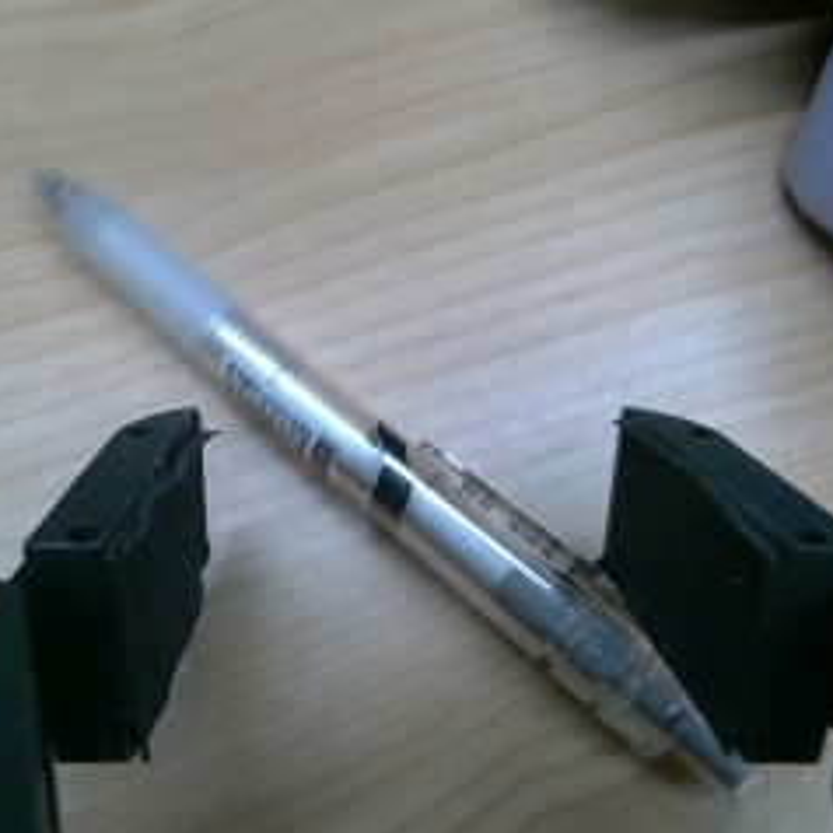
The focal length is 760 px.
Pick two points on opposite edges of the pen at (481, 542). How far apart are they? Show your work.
Actual size ≈ 15.3 cm
Opposite edges: (54, 171), (755, 779)
Apparent size = √((755 − 54)² + (779 − 171)²) = 928 px
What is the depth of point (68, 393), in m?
0.128
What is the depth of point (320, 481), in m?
0.119
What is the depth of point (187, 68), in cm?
16.6
